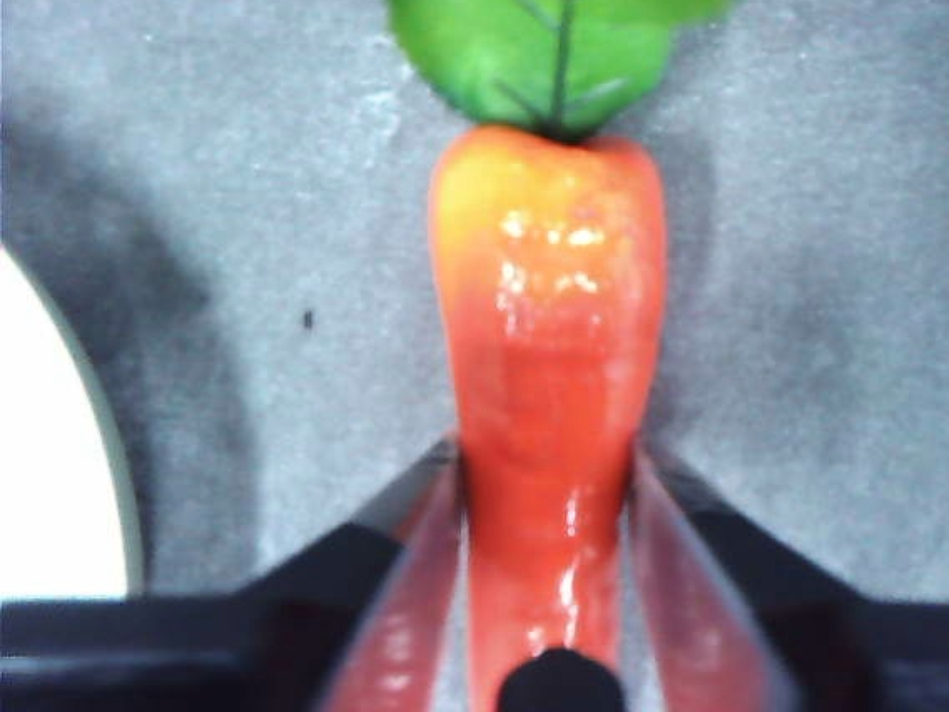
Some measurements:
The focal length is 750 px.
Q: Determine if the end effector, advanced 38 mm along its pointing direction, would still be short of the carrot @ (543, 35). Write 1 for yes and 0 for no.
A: 0
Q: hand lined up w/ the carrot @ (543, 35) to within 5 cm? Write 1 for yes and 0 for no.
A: 0
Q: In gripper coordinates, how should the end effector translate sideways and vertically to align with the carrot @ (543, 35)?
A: 1 mm to the left / 69 mm up
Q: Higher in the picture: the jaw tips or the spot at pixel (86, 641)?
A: the jaw tips
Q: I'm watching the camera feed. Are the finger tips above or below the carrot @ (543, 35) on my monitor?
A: below
